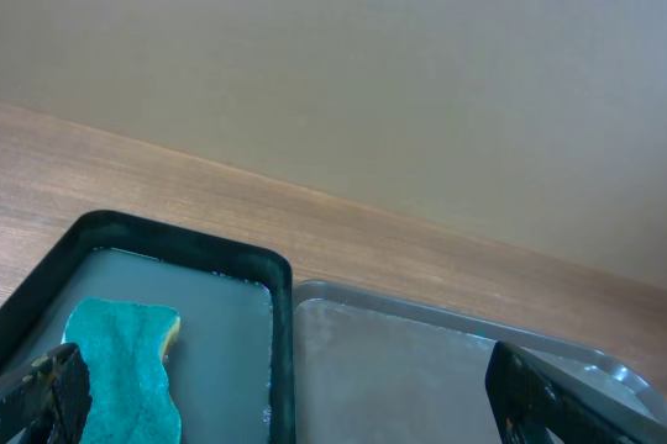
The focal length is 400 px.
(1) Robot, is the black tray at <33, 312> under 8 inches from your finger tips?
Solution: no
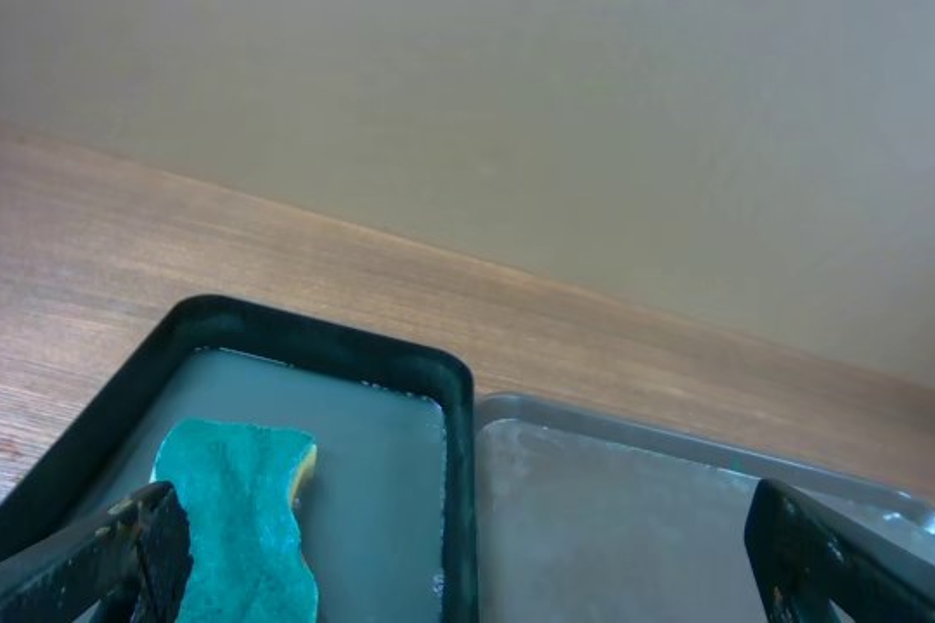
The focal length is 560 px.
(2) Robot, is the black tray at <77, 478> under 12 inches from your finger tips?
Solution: yes
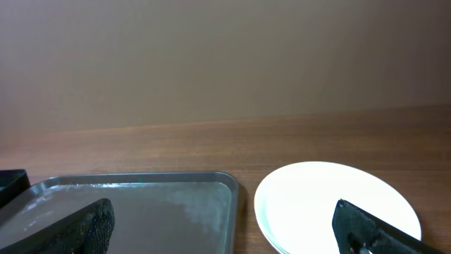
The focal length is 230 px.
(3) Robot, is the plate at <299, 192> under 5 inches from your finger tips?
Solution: no
